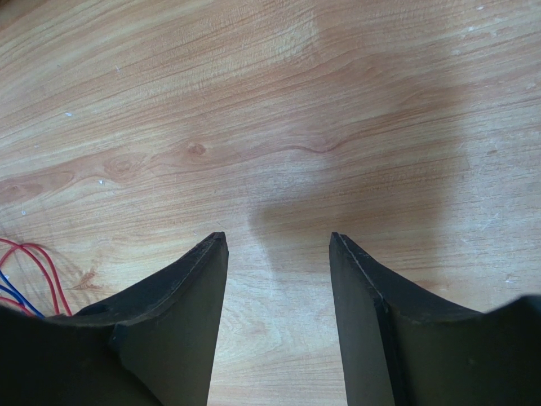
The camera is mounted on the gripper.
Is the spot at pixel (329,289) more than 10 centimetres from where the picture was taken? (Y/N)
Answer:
Y
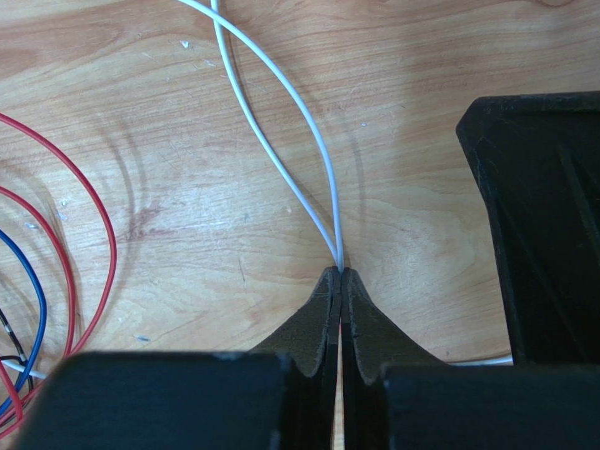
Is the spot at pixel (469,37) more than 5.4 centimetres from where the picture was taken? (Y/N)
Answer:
Y
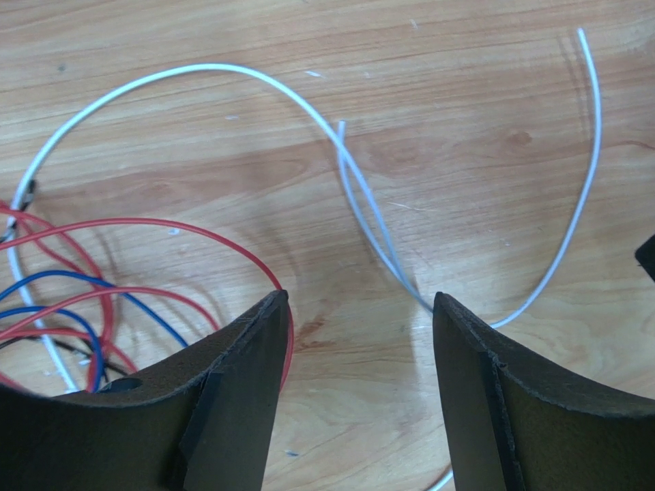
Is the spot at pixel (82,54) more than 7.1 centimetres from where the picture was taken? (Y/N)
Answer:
Y
